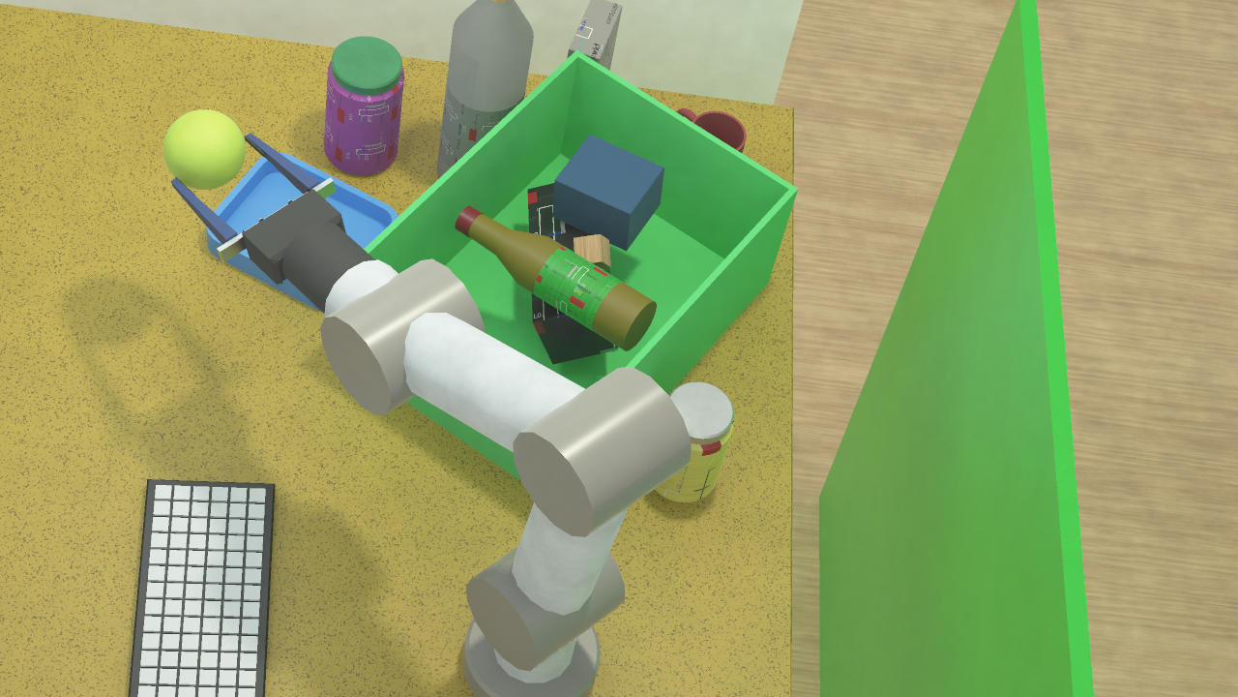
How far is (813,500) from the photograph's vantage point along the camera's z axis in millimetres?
3499

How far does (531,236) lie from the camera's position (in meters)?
2.395

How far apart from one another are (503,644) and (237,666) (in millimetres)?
272

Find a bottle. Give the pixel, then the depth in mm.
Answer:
(564, 280), 2364 mm

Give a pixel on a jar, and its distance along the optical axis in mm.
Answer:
[706, 439], 2324 mm

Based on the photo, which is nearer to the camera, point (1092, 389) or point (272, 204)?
point (272, 204)

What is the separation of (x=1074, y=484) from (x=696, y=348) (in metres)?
0.468

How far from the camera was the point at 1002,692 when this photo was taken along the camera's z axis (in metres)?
2.330

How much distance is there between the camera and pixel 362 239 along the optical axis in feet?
8.415

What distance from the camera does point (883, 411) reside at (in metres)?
3.097

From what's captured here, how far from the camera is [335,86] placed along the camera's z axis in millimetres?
2518

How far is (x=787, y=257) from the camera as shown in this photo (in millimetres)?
2639

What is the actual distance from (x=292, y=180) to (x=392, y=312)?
0.872ft

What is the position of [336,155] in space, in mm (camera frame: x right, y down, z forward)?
(-323, -220, 2601)

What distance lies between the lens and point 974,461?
8.408 ft

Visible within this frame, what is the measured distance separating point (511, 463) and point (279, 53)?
63.7cm

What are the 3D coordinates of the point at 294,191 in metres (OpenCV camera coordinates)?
(-0.369, -0.179, 2.592)

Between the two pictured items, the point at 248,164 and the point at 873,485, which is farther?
the point at 873,485
